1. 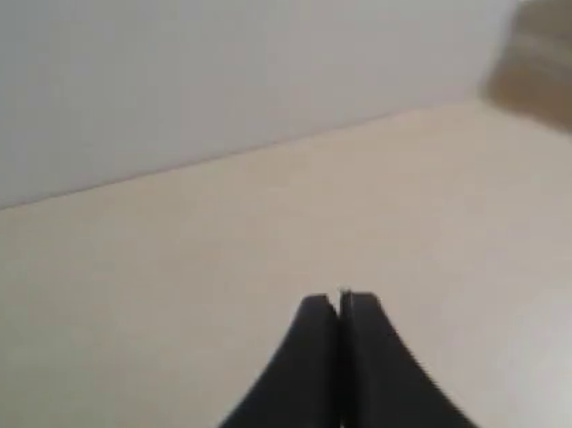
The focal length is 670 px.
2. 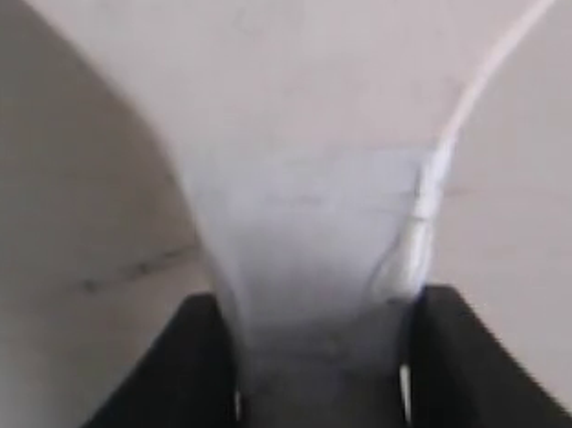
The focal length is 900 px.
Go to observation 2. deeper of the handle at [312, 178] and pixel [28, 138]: pixel [28, 138]
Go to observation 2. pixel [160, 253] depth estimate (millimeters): 147
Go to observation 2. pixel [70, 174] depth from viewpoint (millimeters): 143
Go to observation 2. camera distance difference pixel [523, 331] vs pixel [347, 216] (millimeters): 43
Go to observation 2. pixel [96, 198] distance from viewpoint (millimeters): 144
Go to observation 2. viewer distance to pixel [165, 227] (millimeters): 145
